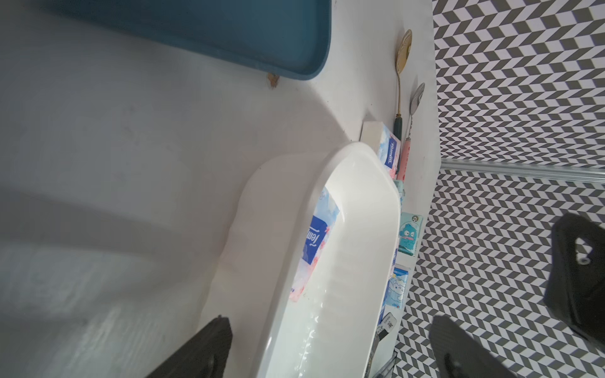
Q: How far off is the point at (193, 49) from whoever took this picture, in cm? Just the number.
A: 8.8
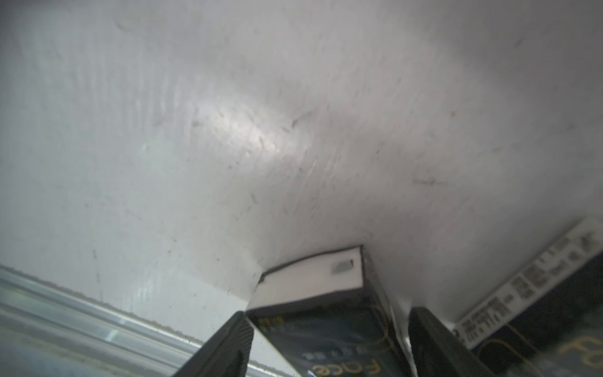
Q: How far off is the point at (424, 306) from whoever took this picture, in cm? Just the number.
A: 8.9
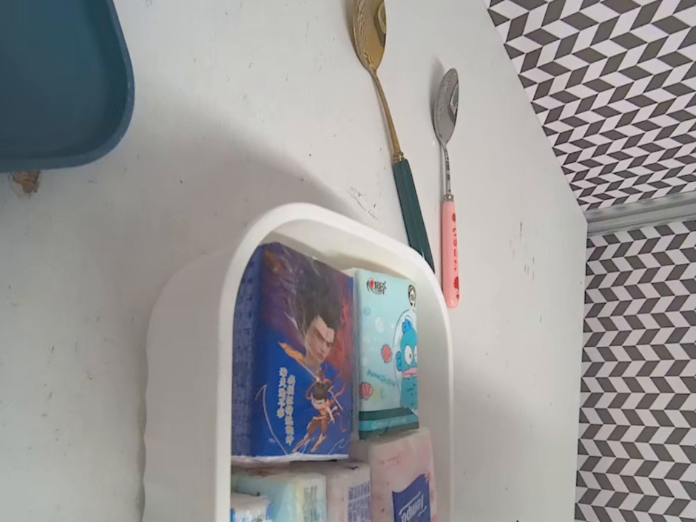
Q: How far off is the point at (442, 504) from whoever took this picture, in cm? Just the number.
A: 28.0
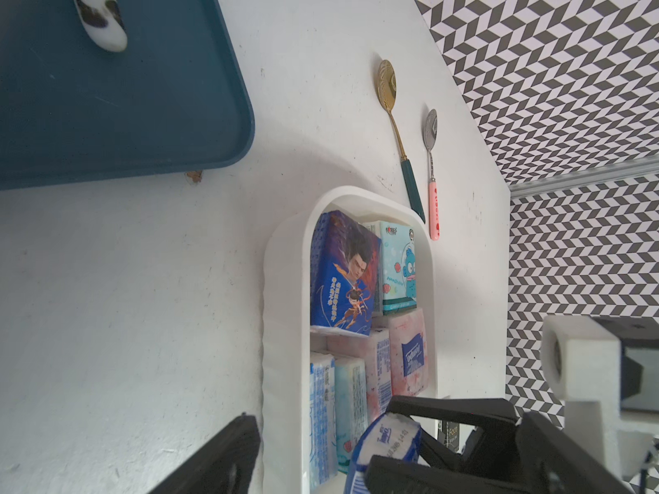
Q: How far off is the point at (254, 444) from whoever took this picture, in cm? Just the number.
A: 9.8
